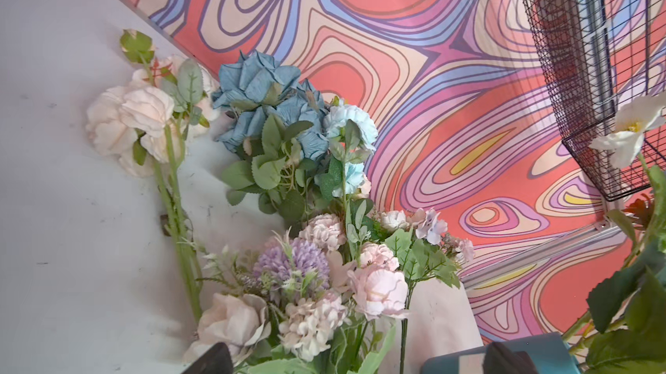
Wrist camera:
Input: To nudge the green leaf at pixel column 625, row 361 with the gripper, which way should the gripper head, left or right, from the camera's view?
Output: right
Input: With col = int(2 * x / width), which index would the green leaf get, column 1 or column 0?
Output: column 1
